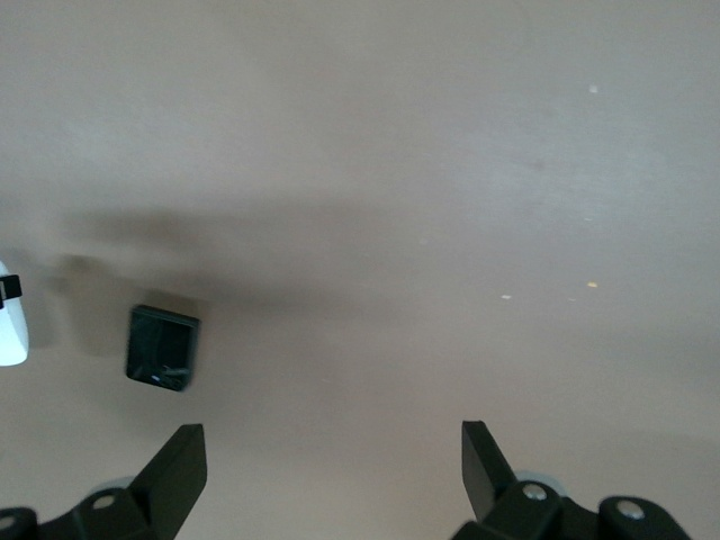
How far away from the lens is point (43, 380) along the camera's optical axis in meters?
0.504

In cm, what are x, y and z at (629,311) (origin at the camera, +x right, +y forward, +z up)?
(25.7, 41.7, -3.8)

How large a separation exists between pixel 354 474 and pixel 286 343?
0.168 meters

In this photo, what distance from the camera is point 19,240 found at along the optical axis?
47.1 centimetres

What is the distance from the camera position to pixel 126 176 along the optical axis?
0.443m

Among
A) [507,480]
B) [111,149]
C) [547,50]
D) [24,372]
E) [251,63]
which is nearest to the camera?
[507,480]

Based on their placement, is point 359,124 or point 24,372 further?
point 24,372

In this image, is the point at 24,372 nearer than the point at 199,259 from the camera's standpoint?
No

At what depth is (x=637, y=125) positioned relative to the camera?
0.383 m

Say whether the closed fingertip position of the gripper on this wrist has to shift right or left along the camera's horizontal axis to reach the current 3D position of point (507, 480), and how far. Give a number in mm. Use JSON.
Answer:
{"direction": "right", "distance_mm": 49}

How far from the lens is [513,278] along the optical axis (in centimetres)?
42.2

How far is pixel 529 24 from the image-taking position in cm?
37.6

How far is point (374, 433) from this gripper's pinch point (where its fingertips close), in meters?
0.329

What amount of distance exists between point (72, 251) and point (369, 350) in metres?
0.338

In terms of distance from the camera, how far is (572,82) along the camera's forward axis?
1.252ft

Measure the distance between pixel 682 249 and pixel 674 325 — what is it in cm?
7.4

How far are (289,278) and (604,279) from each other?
30.8 cm

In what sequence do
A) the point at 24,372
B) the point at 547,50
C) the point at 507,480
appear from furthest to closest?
1. the point at 24,372
2. the point at 547,50
3. the point at 507,480

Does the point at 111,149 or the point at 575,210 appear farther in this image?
the point at 111,149

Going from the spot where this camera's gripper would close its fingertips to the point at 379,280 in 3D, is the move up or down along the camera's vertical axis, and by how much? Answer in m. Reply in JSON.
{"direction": "up", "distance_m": 0.051}

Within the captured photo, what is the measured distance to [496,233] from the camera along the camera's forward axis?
41.5 centimetres

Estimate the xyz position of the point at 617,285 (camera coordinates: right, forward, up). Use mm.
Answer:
(243, 413, -13)

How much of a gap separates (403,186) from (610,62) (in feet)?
0.681

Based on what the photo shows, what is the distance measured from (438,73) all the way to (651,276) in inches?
10.86

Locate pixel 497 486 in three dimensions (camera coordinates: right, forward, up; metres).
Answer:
(0.035, 0.113, -0.056)

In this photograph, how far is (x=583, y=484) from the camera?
457 mm

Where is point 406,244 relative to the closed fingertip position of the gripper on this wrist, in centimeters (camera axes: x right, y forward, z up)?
(5.4, 26.3, 8.6)
